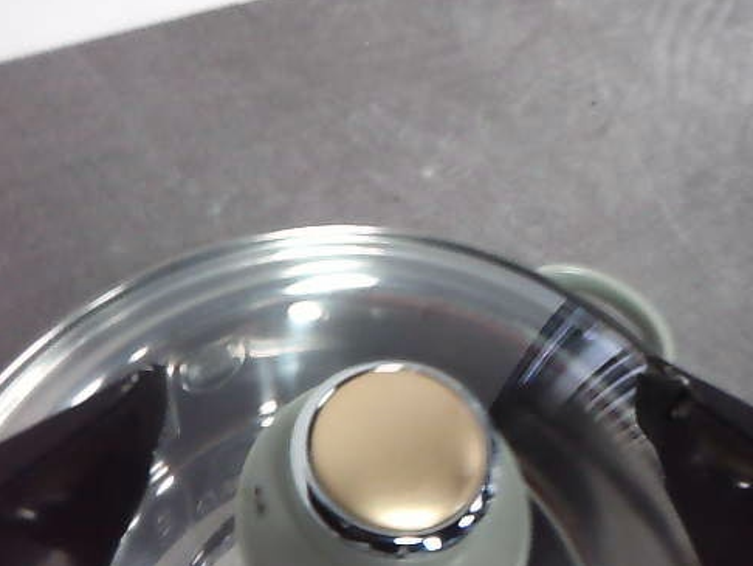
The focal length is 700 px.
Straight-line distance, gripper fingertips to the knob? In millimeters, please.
26
